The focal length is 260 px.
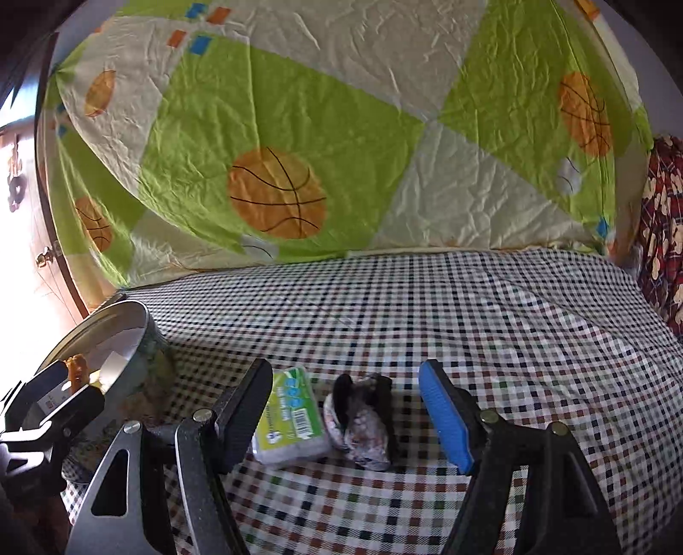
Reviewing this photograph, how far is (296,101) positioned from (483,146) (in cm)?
27.3

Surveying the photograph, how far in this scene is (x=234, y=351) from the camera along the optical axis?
0.273m

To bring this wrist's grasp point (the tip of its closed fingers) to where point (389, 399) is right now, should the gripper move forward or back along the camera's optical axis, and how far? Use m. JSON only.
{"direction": "forward", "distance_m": 0.041}

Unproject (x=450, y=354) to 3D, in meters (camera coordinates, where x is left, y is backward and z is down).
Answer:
(-0.096, -0.220, 0.055)

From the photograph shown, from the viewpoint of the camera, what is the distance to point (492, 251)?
1.225 feet

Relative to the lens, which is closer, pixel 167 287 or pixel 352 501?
pixel 352 501

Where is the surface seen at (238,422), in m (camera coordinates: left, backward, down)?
(0.035, -0.075, 0.043)

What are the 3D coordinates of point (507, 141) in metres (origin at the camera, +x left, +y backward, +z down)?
(-0.240, -0.282, -0.224)

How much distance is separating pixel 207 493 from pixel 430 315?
269mm

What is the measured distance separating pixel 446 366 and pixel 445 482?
0.106 m

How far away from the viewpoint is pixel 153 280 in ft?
1.593

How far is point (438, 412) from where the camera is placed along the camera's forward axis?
8.8 cm

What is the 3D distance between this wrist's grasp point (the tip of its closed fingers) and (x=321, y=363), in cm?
12.0

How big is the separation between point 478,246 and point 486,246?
0.013 meters

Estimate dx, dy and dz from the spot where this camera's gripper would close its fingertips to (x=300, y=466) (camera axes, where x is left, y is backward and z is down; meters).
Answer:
(0.032, -0.023, 0.083)

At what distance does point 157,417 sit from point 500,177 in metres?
0.523

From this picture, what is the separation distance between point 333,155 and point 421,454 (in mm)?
360

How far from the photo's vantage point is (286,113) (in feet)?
0.983

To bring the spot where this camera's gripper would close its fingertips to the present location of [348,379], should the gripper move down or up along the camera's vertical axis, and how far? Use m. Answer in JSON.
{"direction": "down", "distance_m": 0.022}

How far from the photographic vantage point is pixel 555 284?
0.892ft

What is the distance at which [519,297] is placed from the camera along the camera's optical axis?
271 millimetres

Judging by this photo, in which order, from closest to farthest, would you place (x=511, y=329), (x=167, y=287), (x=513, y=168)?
(x=511, y=329) → (x=513, y=168) → (x=167, y=287)

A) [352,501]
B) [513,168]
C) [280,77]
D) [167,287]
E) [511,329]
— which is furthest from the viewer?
[167,287]

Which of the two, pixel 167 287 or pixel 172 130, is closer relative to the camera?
pixel 172 130

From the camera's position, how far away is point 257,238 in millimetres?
424

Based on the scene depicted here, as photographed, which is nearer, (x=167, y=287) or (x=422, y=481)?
(x=422, y=481)

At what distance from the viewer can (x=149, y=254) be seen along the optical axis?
459 millimetres
